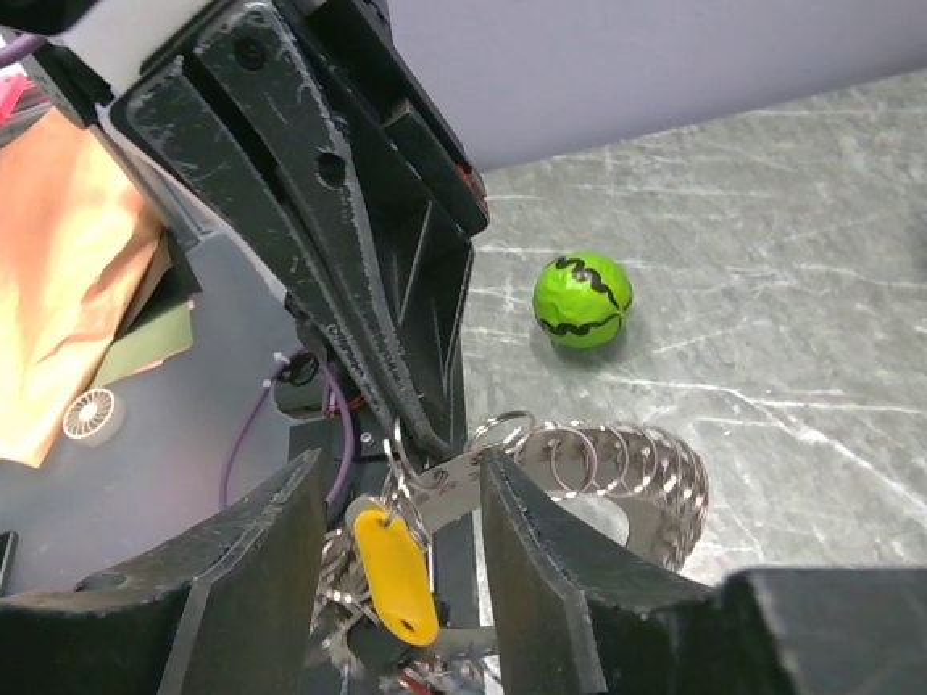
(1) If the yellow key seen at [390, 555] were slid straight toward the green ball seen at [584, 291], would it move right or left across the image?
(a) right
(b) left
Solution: (a)
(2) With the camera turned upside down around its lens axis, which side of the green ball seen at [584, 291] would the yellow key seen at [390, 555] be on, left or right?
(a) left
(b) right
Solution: (b)
